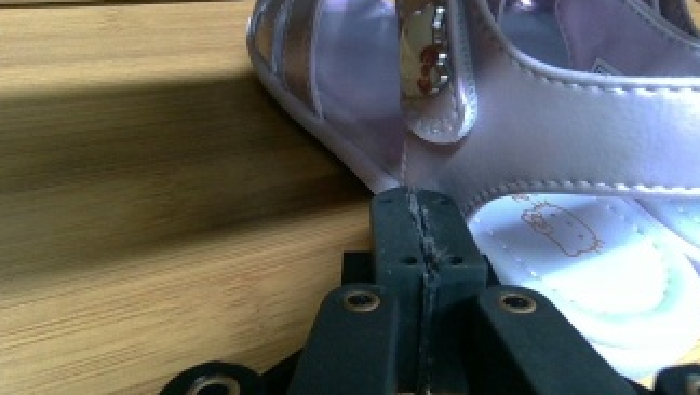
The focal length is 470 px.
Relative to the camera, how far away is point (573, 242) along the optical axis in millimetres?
106

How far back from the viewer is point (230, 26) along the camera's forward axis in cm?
19.5

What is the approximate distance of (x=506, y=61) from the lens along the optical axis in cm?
7.6

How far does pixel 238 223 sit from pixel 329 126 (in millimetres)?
38

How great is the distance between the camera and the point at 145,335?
0.099m

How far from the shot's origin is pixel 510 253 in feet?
0.334

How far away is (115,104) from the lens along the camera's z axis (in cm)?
15.1

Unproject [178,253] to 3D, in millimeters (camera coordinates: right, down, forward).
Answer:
(-41, 13, 114)

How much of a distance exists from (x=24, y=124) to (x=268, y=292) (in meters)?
0.093

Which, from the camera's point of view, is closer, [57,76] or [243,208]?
[243,208]

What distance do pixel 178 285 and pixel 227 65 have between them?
96mm

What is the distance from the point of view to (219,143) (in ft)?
0.473

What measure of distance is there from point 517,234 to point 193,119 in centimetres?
10.4

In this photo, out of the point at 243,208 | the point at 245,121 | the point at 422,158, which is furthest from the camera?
the point at 245,121

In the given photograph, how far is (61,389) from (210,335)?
28mm

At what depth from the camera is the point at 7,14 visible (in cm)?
18.0

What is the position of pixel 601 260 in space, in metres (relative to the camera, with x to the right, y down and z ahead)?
(0.058, 0.014, 0.105)

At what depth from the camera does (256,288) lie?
109mm

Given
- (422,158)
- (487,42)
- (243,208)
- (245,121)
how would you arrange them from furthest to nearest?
1. (245,121)
2. (243,208)
3. (422,158)
4. (487,42)

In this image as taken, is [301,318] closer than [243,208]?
Yes

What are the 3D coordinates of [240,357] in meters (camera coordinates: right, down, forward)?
(-0.022, 0.033, 0.097)

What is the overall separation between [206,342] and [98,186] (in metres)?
0.057

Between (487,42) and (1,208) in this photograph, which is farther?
(1,208)
